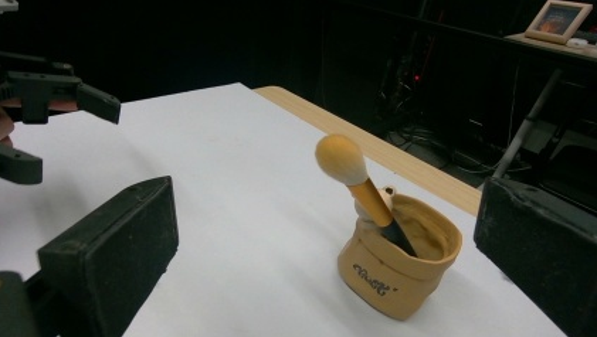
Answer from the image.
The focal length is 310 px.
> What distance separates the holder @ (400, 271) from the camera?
Roughly 22.3 cm.
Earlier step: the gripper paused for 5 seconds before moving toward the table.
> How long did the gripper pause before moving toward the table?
It paused for 5 seconds.
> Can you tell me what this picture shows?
A tan pot with a soft-headed brush standing in it sits on a white tabletop, with dark gripper jaws in the foreground and a dim room behind.
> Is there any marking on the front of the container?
Yes, it has dark, curly lettering on its front.
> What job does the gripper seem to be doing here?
It seems to be putting a brush into a pot or taking it out.
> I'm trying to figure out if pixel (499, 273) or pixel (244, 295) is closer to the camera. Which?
The nearer one is pixel (244, 295).
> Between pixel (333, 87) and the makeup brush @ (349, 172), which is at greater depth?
pixel (333, 87)
